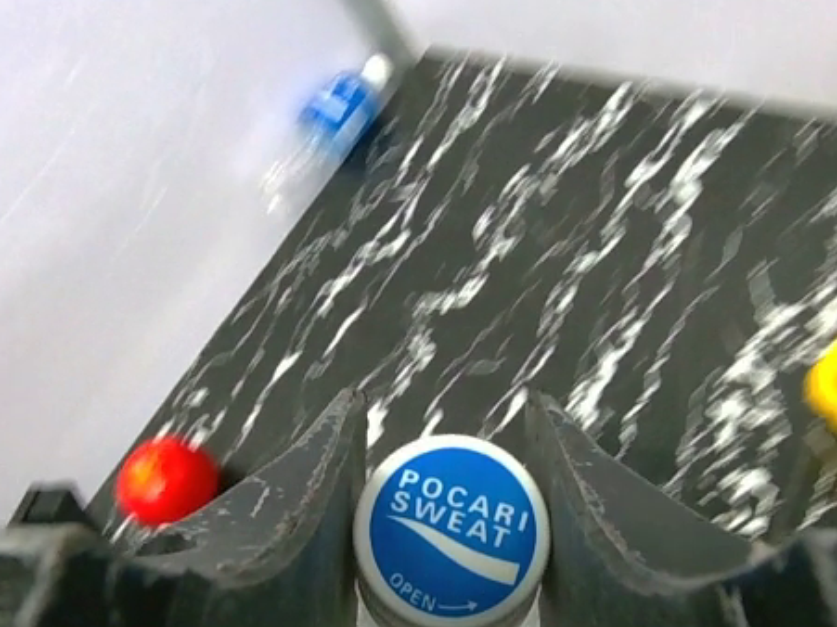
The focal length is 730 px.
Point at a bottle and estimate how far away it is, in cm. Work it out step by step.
Location: (451, 518)
Opposite edges: (360, 596), (534, 598)
Apparent size = sqrt((534 - 360)^2 + (598 - 596)^2) = 174 px
True size: about 2.7 cm
Depth = focal length * true size / apparent size = 730 * 2.7 / 174 = 11.3 cm
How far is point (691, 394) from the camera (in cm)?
52.6
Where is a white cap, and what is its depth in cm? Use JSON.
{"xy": [377, 71], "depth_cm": 82.6}
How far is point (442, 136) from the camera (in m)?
0.768
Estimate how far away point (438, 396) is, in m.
0.609
